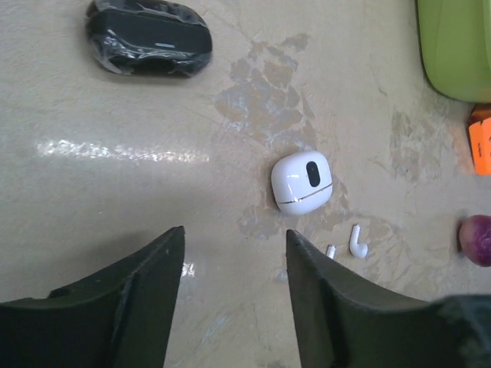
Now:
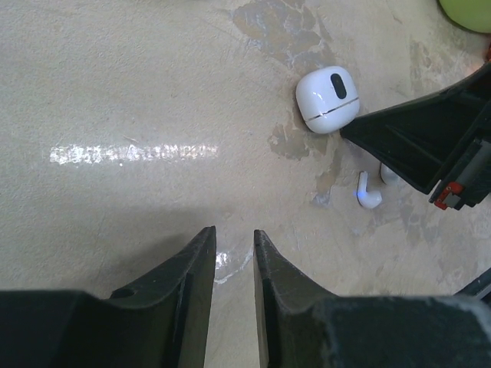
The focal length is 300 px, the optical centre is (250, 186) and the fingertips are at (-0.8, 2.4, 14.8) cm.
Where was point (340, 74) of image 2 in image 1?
[316, 162]
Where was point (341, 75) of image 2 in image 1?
[317, 162]
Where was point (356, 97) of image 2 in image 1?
[329, 184]
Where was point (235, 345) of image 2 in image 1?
out of view
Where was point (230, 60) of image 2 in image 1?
[207, 145]
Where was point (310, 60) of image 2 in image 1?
[289, 138]
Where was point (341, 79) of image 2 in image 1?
[316, 167]
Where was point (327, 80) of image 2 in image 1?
[303, 169]
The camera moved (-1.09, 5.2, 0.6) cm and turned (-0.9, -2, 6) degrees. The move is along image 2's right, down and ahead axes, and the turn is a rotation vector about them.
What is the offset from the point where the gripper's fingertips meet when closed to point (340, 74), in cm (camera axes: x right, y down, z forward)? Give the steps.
Same point in image 1: (316, 162)
Lens distortion: small
With the camera's turn undone = (316, 162) rotated by (0.9, 2, -6) degrees = (324, 150)
Disparity in y = 150 - 74 = 76 px
Pixels from centre = 150 - 186 = -36 px
Depth = (focal length · move down - pixels from centre · move ahead) / disparity = (300 · 5.2 - (-36) · 0.6) / 76 = (1560 - (-21.6)) / 76 = 1581.6 / 76 = 20.8 cm
Right of the camera = (x - centre x) · depth / focal length = (340 - 250) · 20.8 / 300 = 6.2 cm
Down from the camera = (y - centre y) · depth / focal length = (74 - 186) · 20.8 / 300 = -7.8 cm
Offset = (right, down, depth) - fingertips = (6.2, -7.8, 20.8) - (-0.8, 2.4, 14.8) = (7.0, -10.2, 6.0) cm
Between the fingers? no
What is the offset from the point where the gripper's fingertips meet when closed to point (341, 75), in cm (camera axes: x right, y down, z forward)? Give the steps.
Same point in image 1: (317, 162)
Lens distortion: small
With the camera's turn undone = (317, 162) rotated by (0.9, 2, -6) degrees = (325, 150)
Disparity in y = 150 - 75 = 75 px
Pixels from centre = 150 - 186 = -36 px
Depth = (focal length · move down - pixels from centre · move ahead) / disparity = (300 · 5.2 - (-36) · 0.6) / 75 = (1560 - (-21.6)) / 75 = 1581.6 / 75 = 21.1 cm
Right of the camera = (x - centre x) · depth / focal length = (341 - 250) · 21.1 / 300 = 6.4 cm
Down from the camera = (y - centre y) · depth / focal length = (75 - 186) · 21.1 / 300 = -7.8 cm
Offset = (right, down, depth) - fingertips = (6.4, -7.8, 21.1) - (-0.8, 2.4, 14.8) = (7.2, -10.2, 6.3) cm
Between the fingers? no
